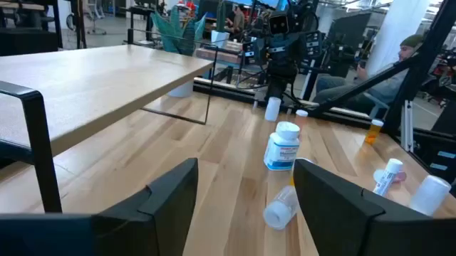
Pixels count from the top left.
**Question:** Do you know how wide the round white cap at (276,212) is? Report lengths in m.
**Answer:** 0.032

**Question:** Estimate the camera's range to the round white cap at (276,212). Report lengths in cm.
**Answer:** 29.0

